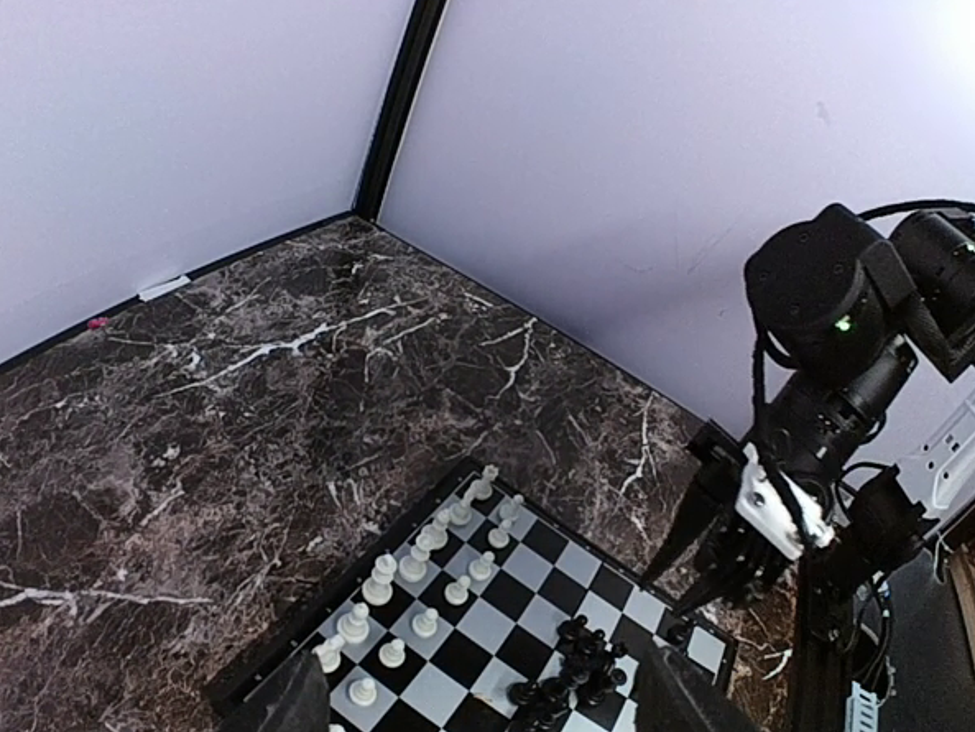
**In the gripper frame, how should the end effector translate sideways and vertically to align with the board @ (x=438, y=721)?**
left: 0.021 m; down: 0.213 m

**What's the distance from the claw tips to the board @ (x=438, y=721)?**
about 0.247 m

